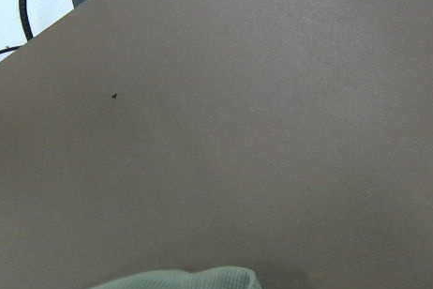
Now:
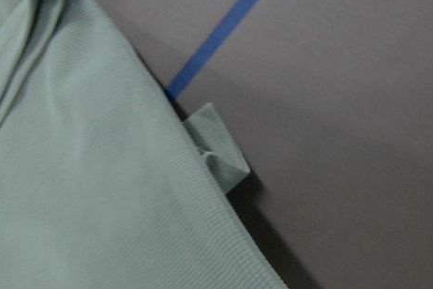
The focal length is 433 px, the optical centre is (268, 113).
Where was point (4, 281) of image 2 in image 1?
out of view
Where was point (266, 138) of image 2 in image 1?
out of view
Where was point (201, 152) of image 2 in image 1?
out of view
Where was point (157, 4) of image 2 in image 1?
out of view
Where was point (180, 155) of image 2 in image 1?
out of view
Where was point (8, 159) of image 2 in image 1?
out of view
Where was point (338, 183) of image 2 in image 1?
out of view
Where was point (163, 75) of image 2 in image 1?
out of view
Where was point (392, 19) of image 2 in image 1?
out of view
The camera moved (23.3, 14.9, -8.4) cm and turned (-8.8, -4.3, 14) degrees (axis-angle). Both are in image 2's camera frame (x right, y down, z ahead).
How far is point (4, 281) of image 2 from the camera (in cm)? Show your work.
In image 1: out of view, so can't triangulate
Estimated depth ~ 27.3 cm
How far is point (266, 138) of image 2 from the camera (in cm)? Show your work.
In image 1: out of view, so can't triangulate
Estimated depth ~ 23.4 cm
